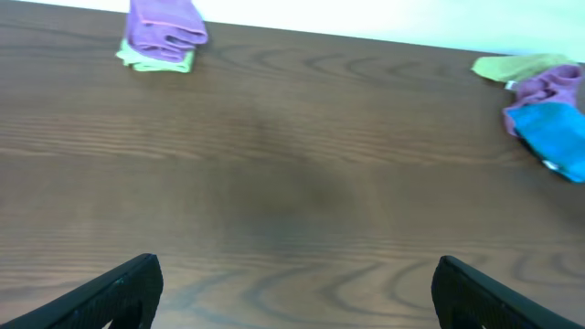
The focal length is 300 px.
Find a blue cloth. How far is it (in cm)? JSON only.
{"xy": [549, 122], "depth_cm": 59.8}
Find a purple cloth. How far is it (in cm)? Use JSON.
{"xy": [165, 26], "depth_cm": 51.3}
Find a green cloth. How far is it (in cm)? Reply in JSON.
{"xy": [505, 68], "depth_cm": 73.8}
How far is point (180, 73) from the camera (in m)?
0.571
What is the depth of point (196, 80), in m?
0.570
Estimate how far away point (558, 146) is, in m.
0.588
